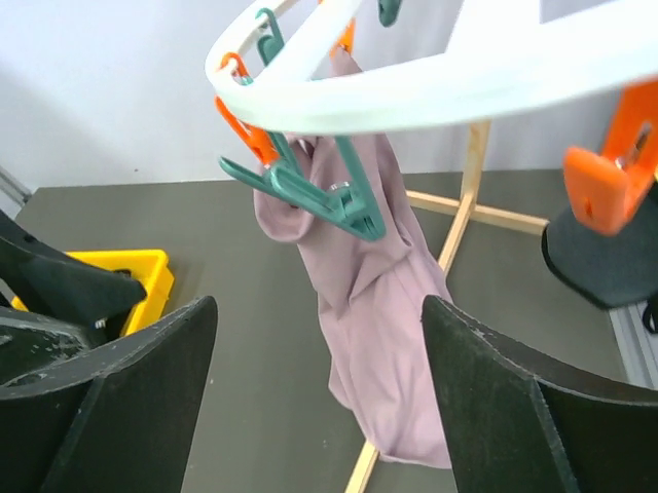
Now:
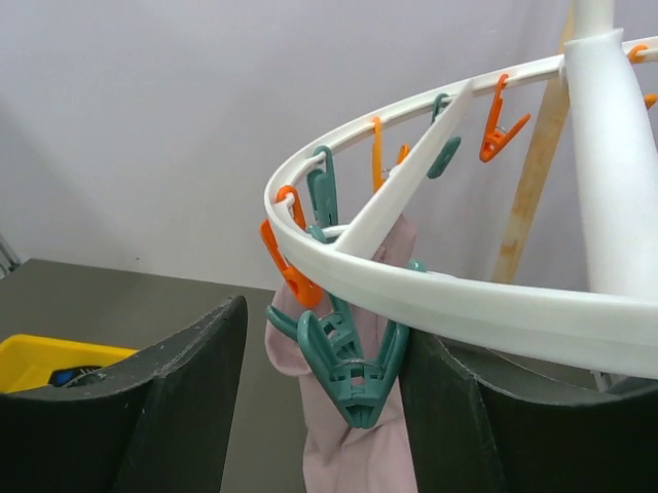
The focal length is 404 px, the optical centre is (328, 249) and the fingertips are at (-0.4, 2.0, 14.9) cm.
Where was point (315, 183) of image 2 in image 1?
[265, 49]
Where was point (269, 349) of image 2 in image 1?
[262, 223]
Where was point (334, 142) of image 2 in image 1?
[277, 5]
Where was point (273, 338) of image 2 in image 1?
[263, 211]
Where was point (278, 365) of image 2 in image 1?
[273, 236]
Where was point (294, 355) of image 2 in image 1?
[287, 225]
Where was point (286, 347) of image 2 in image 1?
[278, 219]
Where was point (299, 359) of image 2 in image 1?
[293, 228]
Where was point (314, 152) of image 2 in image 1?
[255, 16]
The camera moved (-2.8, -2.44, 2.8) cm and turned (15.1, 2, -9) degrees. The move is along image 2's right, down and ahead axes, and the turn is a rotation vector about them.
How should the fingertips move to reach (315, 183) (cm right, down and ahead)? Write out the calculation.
Same point in image 1: (265, 49)
Lens distortion: small
With the camera's turn undone = (265, 49) rotated by (-15.1, -2, 9) degrees = (278, 160)
Disparity in x = 278 - 315 = -37 px
Pixels from centre = 278 - 328 = -50 px
Depth = (focal length * move right - pixels from centre * move ahead) / disparity = (404 * (-2.8) - (-50) * 2.8) / (-37) = (-1131.2 - (-140)) / (-37) = -991.2 / (-37) = 26.8 cm
Right of the camera = (x - centre x) * depth / focal length = (315 - 328) * 26.8 / 404 = -0.9 cm
Down from the camera = (y - centre y) * depth / focal length = (183 - 249) * 26.8 / 404 = -4.4 cm
Offset = (right, down, depth) - fingertips = (-0.9, -4.4, 26.8) - (-0.4, 2.0, 14.9) = (-0.5, -6.4, 11.9) cm
Would closing now pinch that exact spot? no
